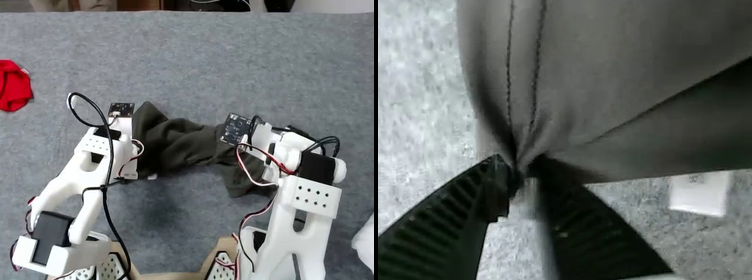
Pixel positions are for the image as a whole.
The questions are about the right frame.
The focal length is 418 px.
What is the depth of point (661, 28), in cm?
10.8
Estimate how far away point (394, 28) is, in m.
0.114
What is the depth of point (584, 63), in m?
0.113
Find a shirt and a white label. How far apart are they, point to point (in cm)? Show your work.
Shirt: pixel (627, 21), depth ≈ 10.8 cm
White label: pixel (698, 193), depth ≈ 13.8 cm
Offset in the image plane ≈ 5.9 cm
Depth offset = 13.8 - 10.8 = 3.0 cm
Straight-line distance = √(offset in the image plane² + depth offset²) = √(5.9² + 3.0²) = 6.6 cm
